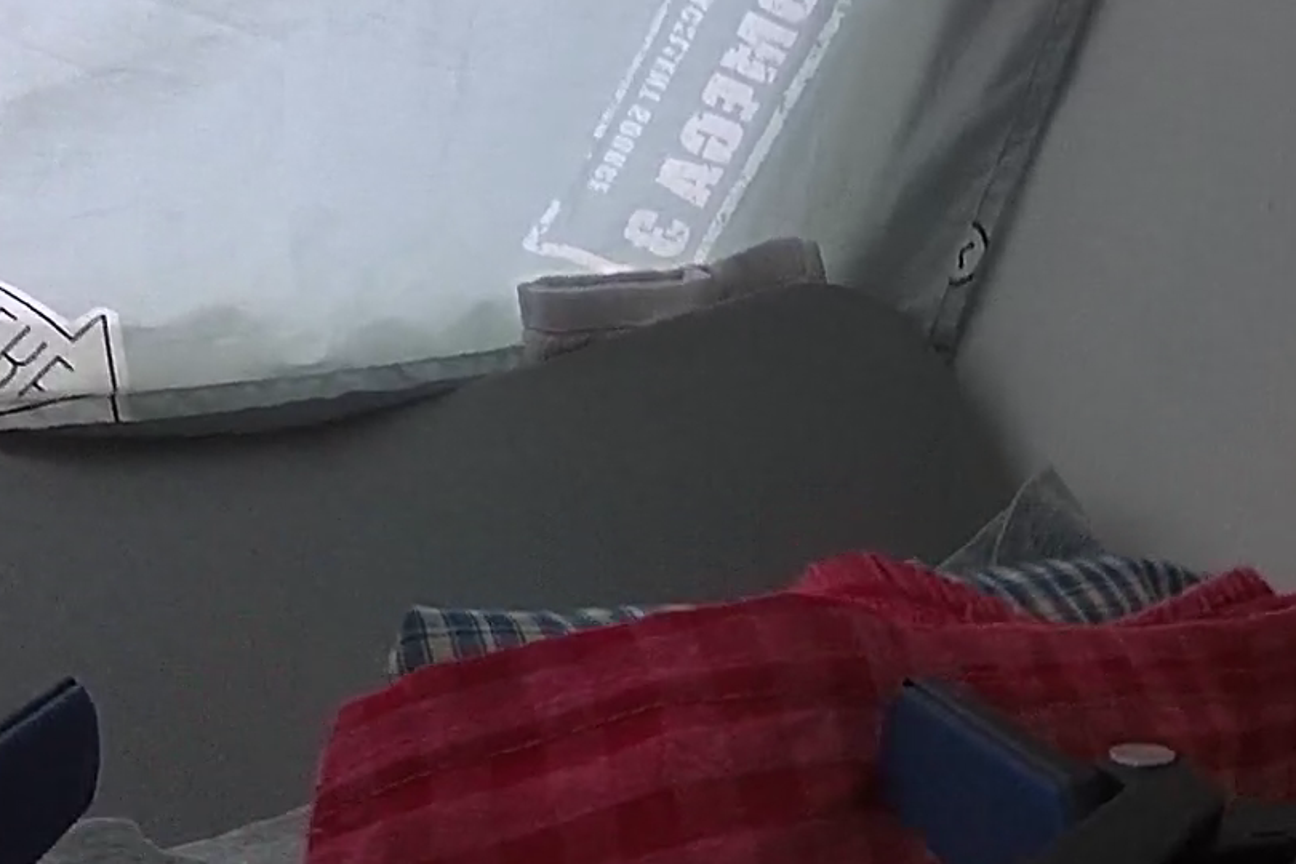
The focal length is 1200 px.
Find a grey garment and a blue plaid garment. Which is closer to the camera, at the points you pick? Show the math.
Grey garment: pixel (567, 312), depth ≈ 44.4 cm
Blue plaid garment: pixel (1092, 586), depth ≈ 25.1 cm
Depths: 25.1 < 44.4
Closer to the camera: blue plaid garment
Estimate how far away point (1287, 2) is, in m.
0.29
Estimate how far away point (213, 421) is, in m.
0.41
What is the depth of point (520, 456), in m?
0.41
